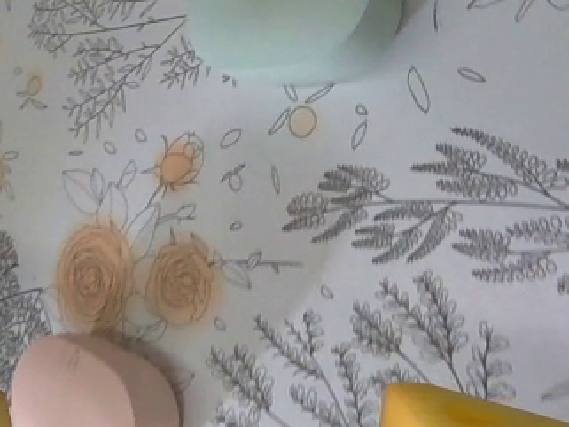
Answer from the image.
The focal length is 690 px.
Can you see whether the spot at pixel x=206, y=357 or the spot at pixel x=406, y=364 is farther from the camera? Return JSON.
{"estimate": "spot at pixel x=206, y=357"}
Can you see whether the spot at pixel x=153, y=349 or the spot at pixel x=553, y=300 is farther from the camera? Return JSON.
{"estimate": "spot at pixel x=153, y=349"}
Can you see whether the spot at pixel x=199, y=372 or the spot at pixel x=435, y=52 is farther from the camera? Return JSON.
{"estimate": "spot at pixel x=199, y=372"}
